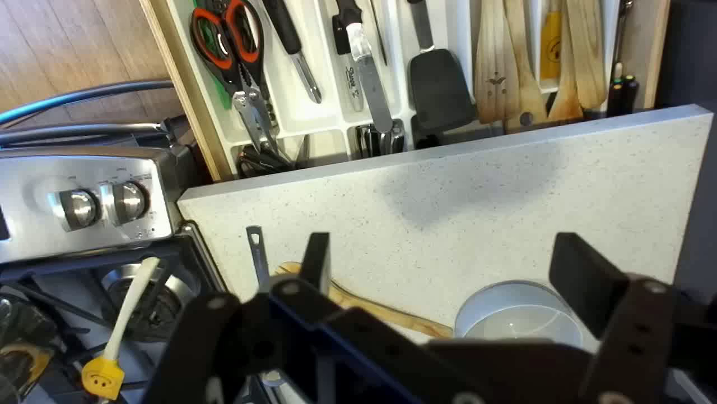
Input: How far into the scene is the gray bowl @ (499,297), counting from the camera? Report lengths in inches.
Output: around 22.8 in
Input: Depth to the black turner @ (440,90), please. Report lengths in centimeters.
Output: around 57.1 cm
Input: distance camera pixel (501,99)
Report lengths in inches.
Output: around 22.3 in
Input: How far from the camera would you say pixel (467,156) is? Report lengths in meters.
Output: around 0.512 m
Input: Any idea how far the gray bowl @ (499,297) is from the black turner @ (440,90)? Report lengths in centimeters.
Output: around 30.2 cm
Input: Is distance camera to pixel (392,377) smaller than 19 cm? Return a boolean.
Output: true
